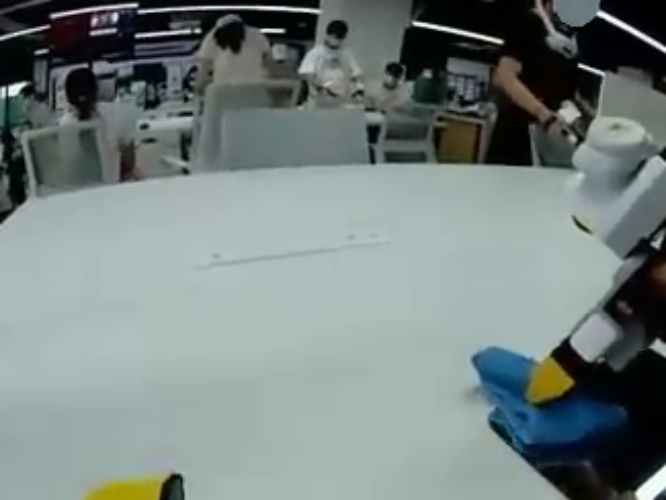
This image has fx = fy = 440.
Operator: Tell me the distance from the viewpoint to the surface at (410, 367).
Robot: 0.362 metres
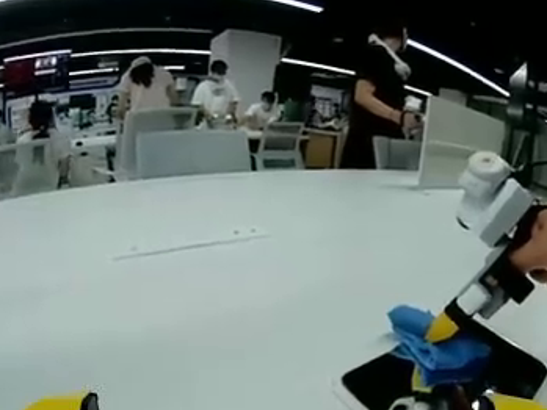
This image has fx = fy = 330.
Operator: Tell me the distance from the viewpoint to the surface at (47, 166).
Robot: 1.610 metres
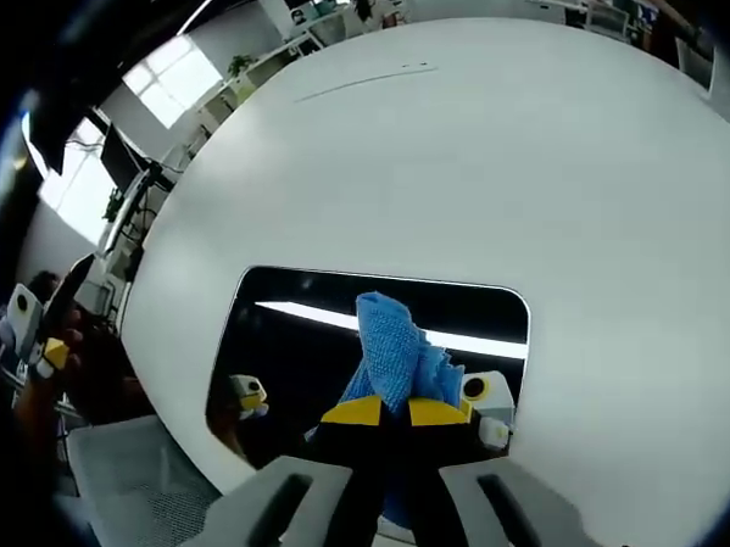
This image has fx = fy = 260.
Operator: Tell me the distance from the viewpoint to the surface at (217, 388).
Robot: 0.181 metres
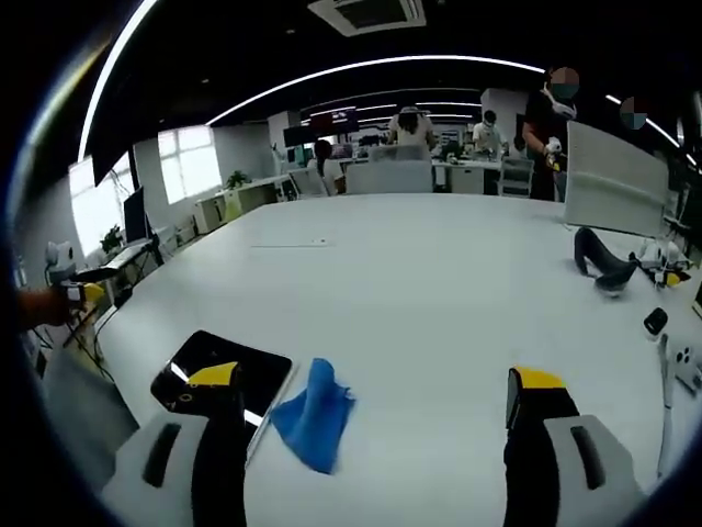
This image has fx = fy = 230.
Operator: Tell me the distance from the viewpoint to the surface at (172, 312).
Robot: 0.389 metres
